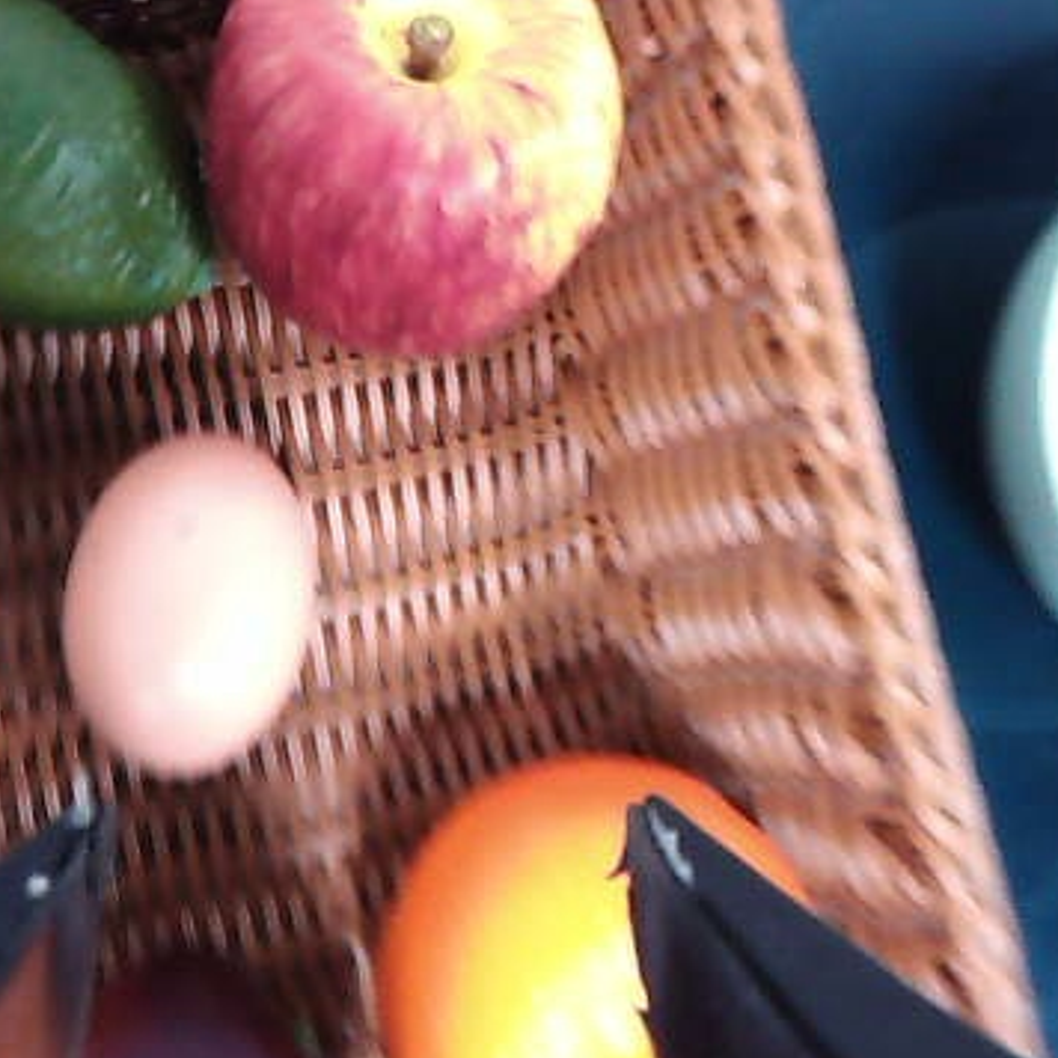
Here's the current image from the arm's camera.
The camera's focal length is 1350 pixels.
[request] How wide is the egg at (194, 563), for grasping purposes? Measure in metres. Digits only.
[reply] 0.043
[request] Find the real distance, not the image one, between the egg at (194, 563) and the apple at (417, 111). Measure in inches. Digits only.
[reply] 3.2
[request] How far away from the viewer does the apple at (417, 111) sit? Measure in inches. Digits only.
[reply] 8.1
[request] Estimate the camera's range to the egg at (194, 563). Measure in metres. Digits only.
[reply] 0.226
